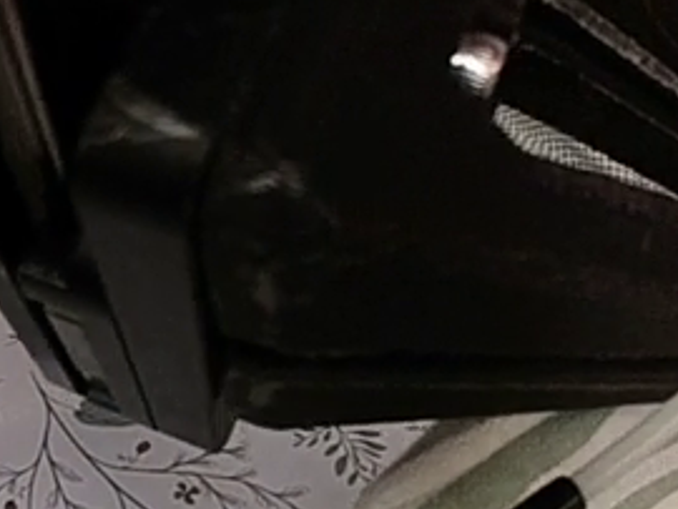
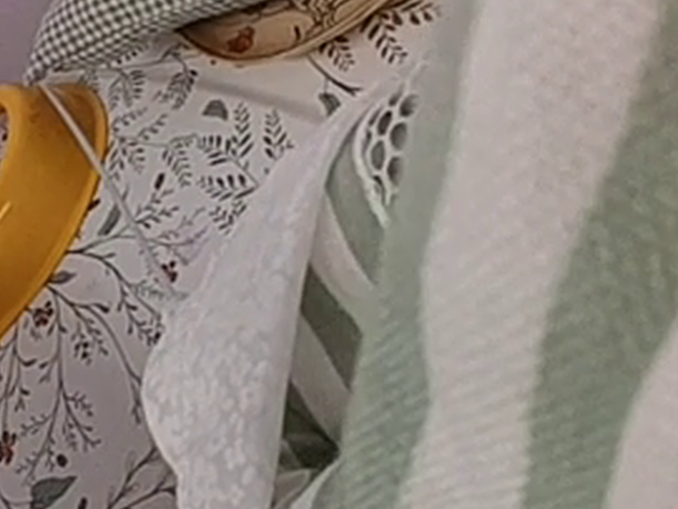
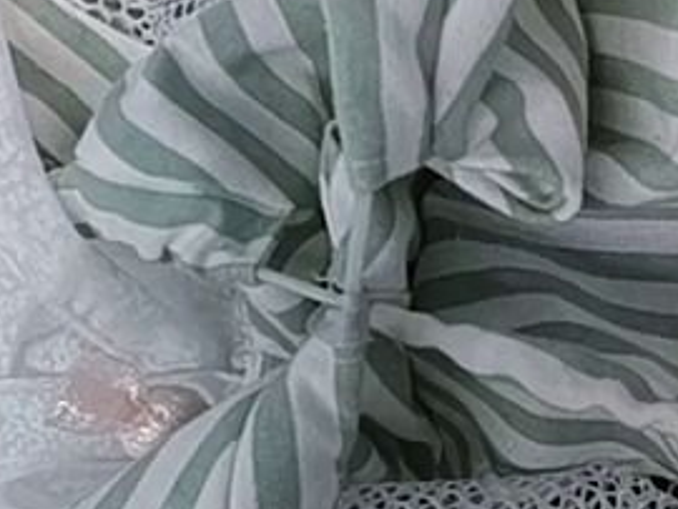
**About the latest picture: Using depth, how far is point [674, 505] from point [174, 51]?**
About 6.0 in.

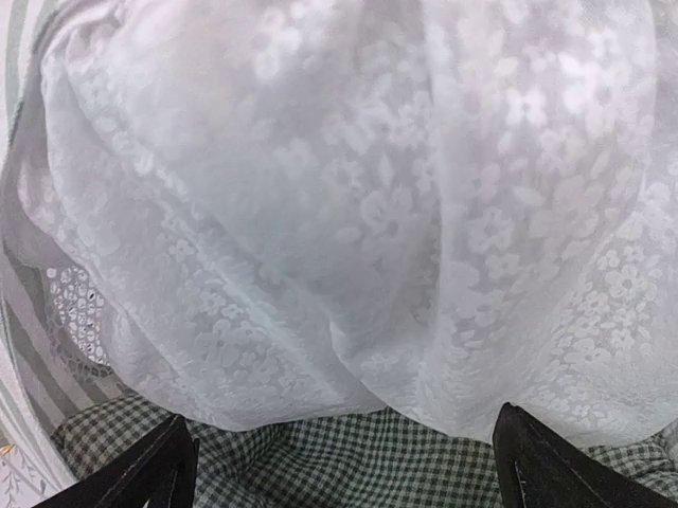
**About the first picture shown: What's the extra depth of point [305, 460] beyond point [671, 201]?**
About 13.5 in.

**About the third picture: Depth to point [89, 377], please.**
About 10.2 in.

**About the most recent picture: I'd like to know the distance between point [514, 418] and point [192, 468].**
About 3.7 in.

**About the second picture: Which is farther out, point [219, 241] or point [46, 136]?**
Point [46, 136].

